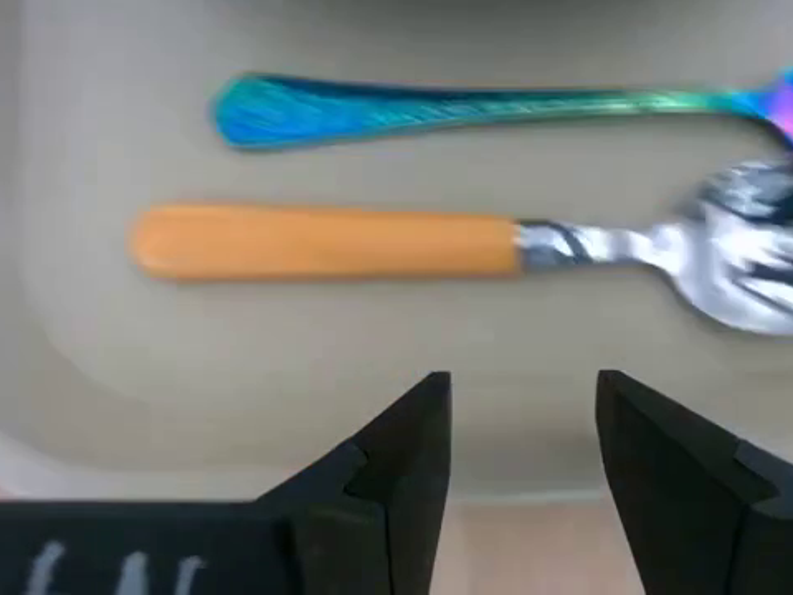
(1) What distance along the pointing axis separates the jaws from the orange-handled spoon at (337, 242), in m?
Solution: Estimated 0.032 m.
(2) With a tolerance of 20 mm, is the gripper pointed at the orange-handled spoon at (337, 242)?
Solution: no
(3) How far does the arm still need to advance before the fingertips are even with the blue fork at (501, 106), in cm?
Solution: 4.8 cm forward.
